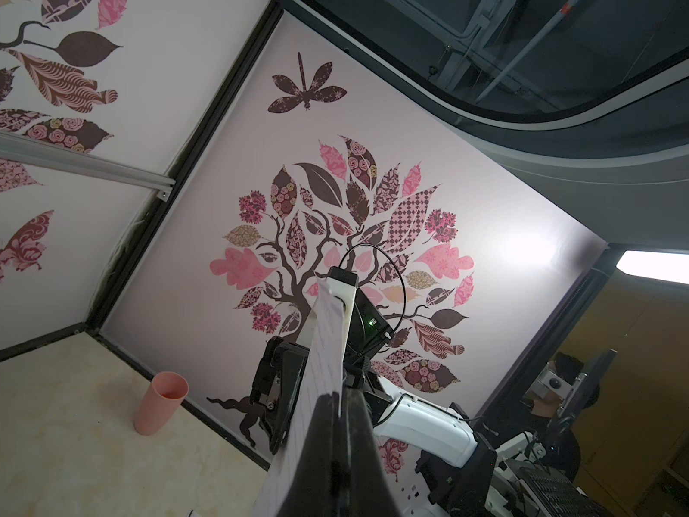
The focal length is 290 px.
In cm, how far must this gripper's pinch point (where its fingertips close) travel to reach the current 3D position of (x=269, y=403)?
20.6

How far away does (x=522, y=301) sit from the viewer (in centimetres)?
78.9

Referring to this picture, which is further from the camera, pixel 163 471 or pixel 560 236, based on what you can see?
pixel 560 236

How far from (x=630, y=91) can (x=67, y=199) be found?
2591 millimetres

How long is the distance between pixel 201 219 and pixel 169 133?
21.4cm

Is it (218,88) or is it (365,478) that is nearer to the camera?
(365,478)

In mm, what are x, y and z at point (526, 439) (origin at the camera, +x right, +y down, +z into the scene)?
(420, 390, 697)

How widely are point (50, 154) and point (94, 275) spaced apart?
0.382 meters

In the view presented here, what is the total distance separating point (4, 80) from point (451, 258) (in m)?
0.893

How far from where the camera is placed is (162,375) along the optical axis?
646mm

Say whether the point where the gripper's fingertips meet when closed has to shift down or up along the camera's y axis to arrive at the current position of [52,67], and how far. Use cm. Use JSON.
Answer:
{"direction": "up", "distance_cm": 31.5}

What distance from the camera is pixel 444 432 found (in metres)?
0.438

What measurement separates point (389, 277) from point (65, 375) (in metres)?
0.777

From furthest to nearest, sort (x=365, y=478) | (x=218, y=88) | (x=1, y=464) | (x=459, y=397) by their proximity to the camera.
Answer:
(x=459, y=397) > (x=218, y=88) > (x=1, y=464) > (x=365, y=478)

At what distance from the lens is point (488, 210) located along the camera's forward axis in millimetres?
780

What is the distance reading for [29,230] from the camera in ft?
1.726

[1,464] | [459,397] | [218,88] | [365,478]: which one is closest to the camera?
[365,478]

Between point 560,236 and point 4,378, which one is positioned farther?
point 560,236

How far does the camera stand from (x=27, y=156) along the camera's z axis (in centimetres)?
41.7

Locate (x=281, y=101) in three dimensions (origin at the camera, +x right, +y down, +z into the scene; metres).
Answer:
(-0.172, -0.401, 0.764)

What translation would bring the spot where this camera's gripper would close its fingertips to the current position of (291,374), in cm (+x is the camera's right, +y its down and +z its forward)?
(-4.2, 4.4, 15.0)

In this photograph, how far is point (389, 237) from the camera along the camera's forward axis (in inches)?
31.05

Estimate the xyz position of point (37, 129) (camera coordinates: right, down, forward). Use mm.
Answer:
(-492, -194, 437)

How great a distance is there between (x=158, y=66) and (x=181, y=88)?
8.0cm

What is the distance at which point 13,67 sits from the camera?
371 millimetres

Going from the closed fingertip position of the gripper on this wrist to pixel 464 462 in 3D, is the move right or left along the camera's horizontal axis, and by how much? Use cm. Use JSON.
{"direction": "right", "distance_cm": 18.5}

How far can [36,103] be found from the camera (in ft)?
1.364
